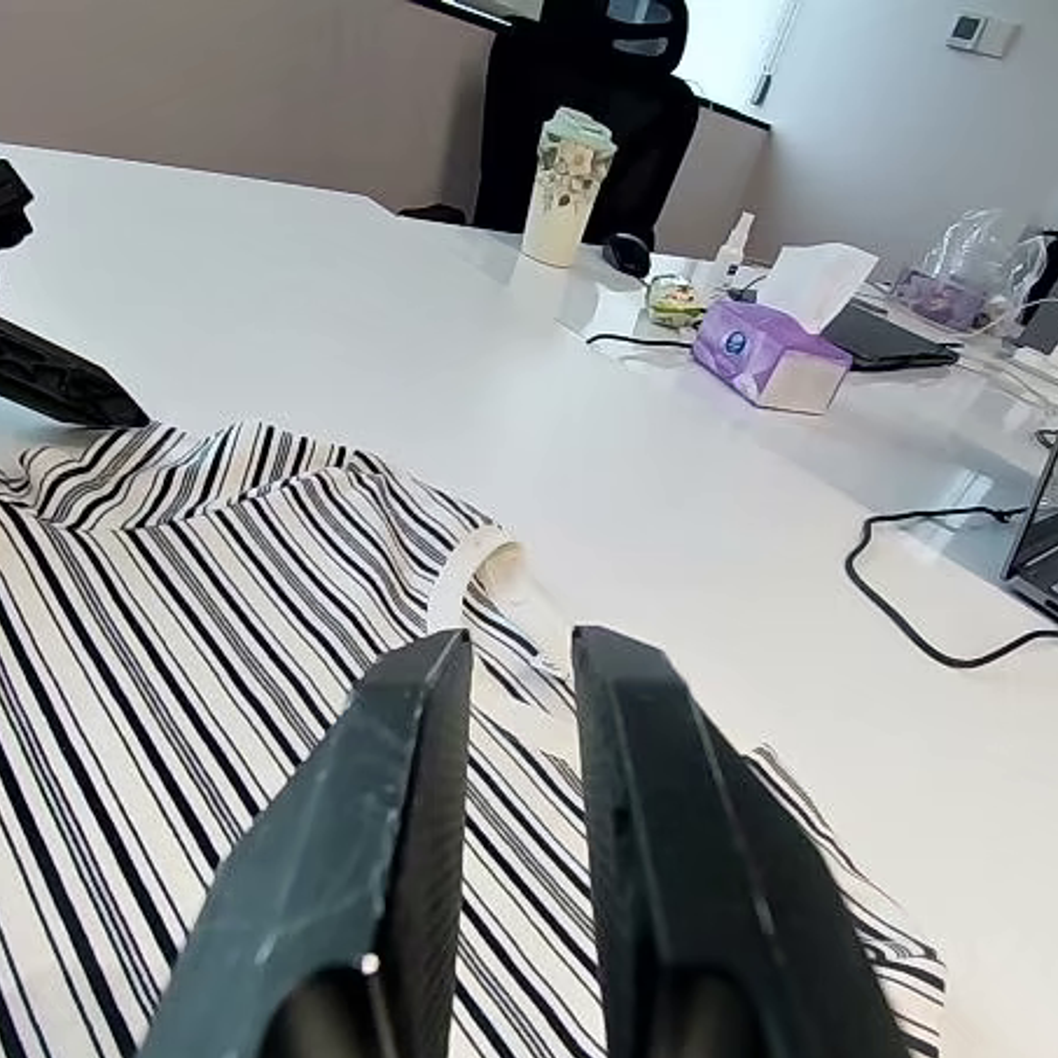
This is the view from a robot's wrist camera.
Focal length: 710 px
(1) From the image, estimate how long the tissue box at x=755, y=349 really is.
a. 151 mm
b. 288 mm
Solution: a
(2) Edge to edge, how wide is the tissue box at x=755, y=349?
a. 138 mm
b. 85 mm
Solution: b
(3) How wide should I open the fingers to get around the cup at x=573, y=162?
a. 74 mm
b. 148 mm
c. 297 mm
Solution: a
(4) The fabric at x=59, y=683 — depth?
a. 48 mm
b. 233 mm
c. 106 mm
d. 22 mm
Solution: b
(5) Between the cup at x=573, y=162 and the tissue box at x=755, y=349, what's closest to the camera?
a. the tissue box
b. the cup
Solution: a
